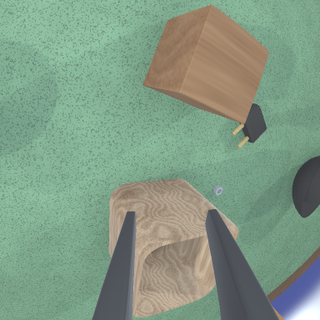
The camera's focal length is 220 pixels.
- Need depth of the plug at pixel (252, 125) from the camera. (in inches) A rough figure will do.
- 9 in
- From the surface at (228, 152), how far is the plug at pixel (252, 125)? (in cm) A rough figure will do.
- 4 cm
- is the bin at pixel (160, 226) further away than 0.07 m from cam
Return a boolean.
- true
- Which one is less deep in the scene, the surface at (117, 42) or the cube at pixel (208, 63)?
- the cube at pixel (208, 63)
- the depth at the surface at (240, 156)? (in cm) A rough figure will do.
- 25 cm
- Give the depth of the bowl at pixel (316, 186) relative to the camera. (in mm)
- 352 mm
